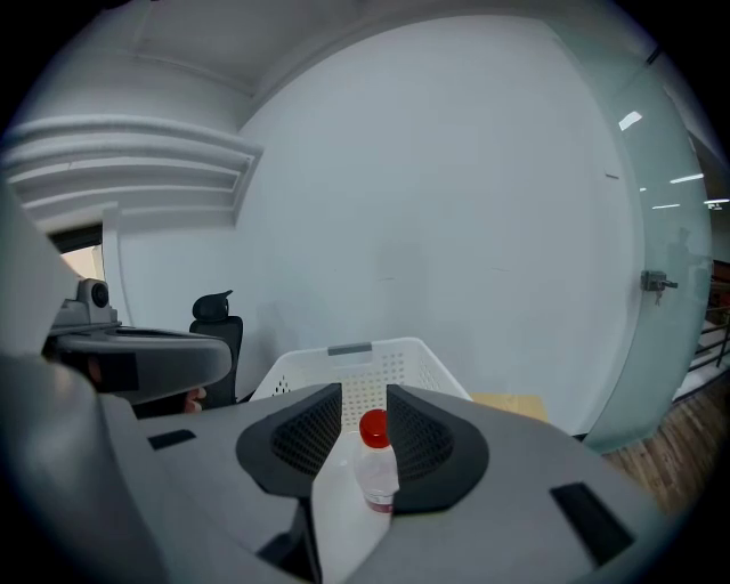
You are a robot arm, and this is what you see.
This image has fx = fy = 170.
Operator: What's the range from the camera to the basket seen at column 416, row 359?
Robot: The depth is 30.0 centimeters.
Operator: What's the range from the camera to the point at column 383, row 391?
Robot: The depth is 31.9 centimeters.
Operator: What's the range from the camera to the point at column 414, row 330?
Robot: The depth is 74.0 centimeters.
Operator: What's the range from the camera to the point at column 267, row 250?
Robot: The depth is 103.2 centimeters.
Operator: What's the range from the camera to the point at column 332, row 277?
Robot: The depth is 86.1 centimeters.
Operator: What's the range from the camera to the point at column 444, row 169?
Robot: The depth is 52.8 centimeters.
